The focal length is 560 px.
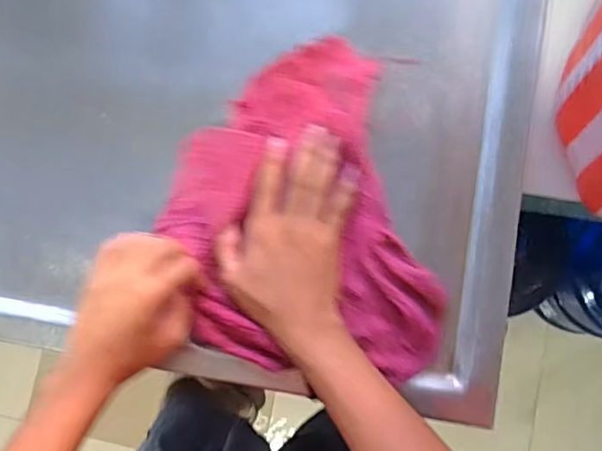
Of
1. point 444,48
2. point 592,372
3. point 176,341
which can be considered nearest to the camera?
point 176,341

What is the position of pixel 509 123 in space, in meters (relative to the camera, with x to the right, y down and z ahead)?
(0.180, -0.088, 0.481)

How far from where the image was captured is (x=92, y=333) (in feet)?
1.379

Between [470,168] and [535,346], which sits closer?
[470,168]

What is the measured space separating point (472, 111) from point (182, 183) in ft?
0.882

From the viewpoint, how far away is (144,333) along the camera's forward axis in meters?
0.439

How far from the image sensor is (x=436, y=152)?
0.487 m

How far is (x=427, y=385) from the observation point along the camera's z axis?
1.538 feet

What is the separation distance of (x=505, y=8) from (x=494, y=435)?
3.568ft

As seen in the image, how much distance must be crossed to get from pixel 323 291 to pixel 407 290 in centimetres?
7.0

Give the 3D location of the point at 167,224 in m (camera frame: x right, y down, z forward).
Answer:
(-0.121, -0.001, 0.507)

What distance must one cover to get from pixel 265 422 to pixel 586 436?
749 millimetres

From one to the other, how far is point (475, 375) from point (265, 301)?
184mm

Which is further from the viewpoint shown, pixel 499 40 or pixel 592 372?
pixel 592 372

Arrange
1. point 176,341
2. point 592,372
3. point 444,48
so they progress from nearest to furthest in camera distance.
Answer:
1. point 176,341
2. point 444,48
3. point 592,372

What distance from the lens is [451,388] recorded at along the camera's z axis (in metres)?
0.464

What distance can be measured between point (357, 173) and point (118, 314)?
9.00 inches

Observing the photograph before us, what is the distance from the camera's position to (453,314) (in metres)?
0.474

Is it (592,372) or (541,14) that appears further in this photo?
(592,372)

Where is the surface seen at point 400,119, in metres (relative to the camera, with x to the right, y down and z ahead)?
(0.089, -0.096, 0.502)

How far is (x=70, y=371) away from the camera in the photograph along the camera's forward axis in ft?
1.349

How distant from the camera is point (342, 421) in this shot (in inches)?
16.47

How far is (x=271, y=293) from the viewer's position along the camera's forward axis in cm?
45.7
